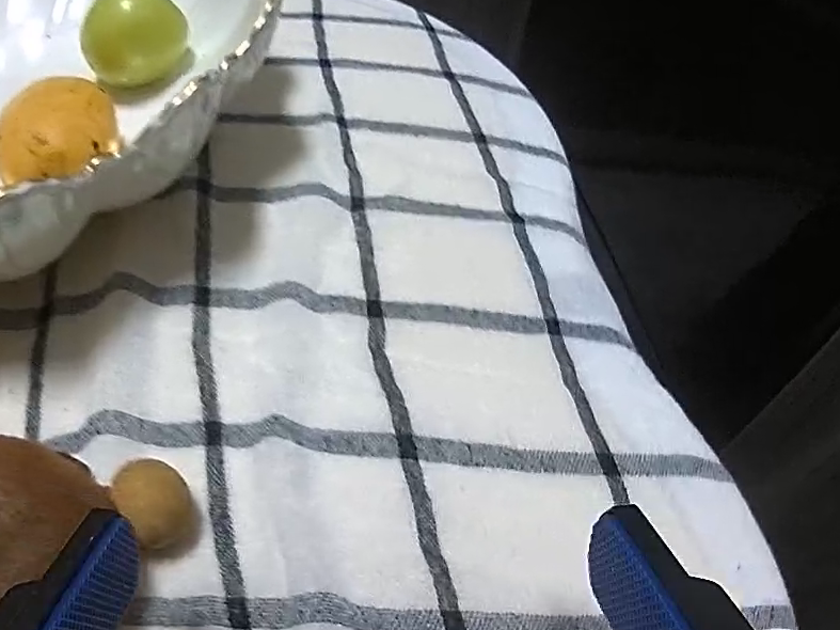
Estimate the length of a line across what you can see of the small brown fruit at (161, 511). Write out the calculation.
Physical size: about 2.4 cm
Opposite edges: (127, 462), (183, 542)
Size in the image = sqrt((183 - 127)^2 + (542 - 462)^2) = 98 px
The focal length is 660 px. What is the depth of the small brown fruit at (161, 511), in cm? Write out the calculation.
Distance from the camera = focal length * physical size / size in the image = 660 * 2.4 / 98 = 16.2 cm
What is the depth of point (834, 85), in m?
0.319
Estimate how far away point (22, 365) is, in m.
0.192
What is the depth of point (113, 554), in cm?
10.2
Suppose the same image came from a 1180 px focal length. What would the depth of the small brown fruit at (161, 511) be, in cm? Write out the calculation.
Distance from the camera = focal length * physical size / size in the image = 1180 * 2.4 / 98 = 28.9 cm
